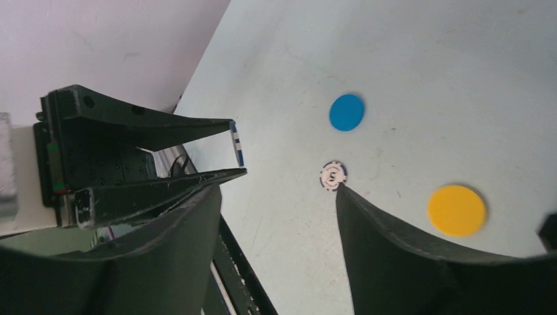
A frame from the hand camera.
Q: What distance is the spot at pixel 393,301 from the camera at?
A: Approximately 7.6 centimetres
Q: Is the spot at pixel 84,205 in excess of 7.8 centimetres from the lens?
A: Yes
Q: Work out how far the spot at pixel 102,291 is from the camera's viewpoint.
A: Approximately 5.3 centimetres
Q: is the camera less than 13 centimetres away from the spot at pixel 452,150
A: No
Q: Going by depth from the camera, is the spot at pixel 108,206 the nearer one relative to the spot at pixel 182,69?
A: Yes
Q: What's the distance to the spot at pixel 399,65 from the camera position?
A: Approximately 34.0 centimetres
